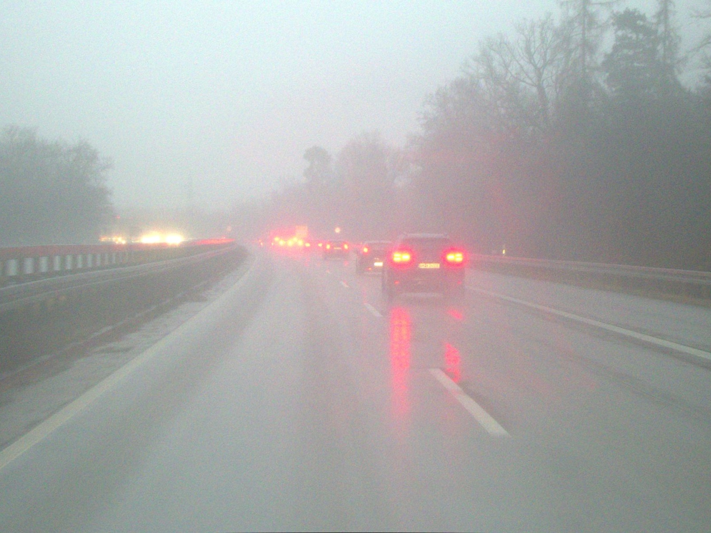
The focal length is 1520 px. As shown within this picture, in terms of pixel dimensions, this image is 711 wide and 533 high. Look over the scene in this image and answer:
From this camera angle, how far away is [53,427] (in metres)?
12.2

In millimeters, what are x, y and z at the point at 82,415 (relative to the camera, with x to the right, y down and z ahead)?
(-2345, 1274, 13061)

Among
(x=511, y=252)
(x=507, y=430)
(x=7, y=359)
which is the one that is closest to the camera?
(x=507, y=430)

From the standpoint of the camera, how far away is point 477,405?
1399cm

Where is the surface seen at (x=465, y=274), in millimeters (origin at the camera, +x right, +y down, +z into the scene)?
(2542, 187, 35058)

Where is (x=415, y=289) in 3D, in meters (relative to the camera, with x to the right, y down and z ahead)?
(1.39, 0.52, 35.34)

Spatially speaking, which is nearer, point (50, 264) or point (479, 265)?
point (50, 264)

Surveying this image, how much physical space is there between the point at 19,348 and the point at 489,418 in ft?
16.6

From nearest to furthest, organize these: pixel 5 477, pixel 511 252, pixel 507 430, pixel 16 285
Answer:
pixel 5 477 → pixel 507 430 → pixel 16 285 → pixel 511 252

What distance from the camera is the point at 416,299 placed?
116ft

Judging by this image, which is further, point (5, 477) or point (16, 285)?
point (16, 285)

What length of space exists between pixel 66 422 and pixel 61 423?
0.88ft

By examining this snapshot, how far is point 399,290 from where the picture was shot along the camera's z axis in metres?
35.0

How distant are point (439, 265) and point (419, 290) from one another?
732mm

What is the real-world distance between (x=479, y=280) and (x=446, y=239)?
1.25m

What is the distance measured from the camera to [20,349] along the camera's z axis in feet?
51.0

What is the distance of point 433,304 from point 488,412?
71.4ft

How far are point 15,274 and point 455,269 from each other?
15378 millimetres

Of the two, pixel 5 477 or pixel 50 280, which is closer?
pixel 5 477

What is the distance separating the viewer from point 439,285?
3518 cm

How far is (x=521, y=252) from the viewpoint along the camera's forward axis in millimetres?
70387

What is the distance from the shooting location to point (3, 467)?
9893 mm

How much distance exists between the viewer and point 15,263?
70.4ft
